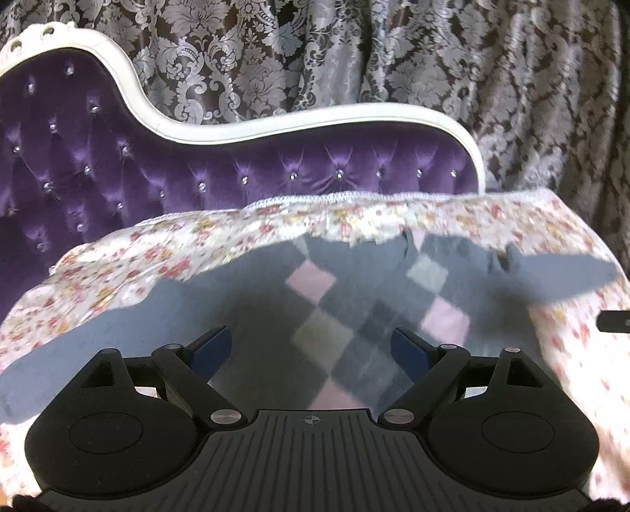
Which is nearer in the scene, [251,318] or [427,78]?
[251,318]

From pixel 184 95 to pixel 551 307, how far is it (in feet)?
2.517

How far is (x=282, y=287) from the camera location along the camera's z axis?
0.374 m

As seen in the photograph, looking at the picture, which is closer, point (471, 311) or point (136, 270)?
point (471, 311)

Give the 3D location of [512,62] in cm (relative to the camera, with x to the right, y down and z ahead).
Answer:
(46.7, -46.3, 43.5)

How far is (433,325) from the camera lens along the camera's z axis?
31.4 cm

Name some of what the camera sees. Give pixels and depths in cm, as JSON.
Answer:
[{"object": "small grey sweater", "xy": [338, 315], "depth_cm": 33.4}, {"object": "purple tufted sofa", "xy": [196, 173], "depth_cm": 55.4}, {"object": "patterned curtain", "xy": [393, 54], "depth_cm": 52.2}, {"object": "floral cover", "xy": [189, 244], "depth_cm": 46.2}]

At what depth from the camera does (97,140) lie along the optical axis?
1.462 ft

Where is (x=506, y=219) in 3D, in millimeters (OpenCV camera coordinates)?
(423, -94, 528)

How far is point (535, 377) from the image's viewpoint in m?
0.067

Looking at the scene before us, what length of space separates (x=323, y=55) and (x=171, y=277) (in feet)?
1.595

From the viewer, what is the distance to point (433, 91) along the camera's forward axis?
0.543 metres

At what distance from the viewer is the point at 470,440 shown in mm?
48

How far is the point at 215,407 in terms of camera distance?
64 millimetres

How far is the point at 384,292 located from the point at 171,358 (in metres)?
0.310

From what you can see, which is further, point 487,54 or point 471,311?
point 487,54

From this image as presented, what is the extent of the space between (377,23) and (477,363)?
55.1 centimetres

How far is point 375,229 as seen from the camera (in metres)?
0.499
